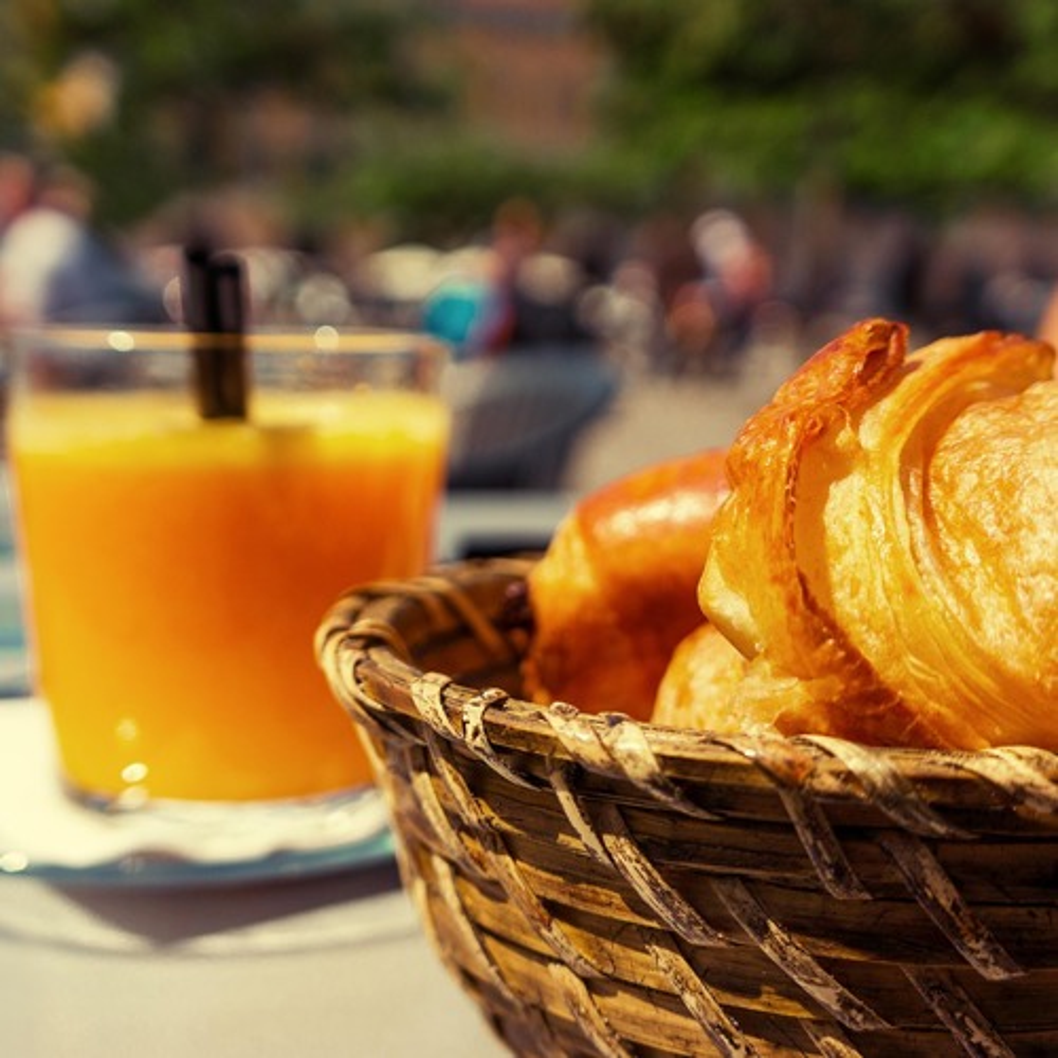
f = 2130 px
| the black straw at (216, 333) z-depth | 0.419 m |
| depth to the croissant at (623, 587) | 0.356 m |
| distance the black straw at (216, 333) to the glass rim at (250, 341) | 0.007 m |
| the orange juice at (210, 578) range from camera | 0.414 m |
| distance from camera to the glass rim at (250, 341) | 0.420 m |
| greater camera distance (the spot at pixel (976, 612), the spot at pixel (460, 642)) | The spot at pixel (460, 642) |
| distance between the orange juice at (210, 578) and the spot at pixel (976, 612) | 0.167 m |
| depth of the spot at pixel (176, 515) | 0.412 m |
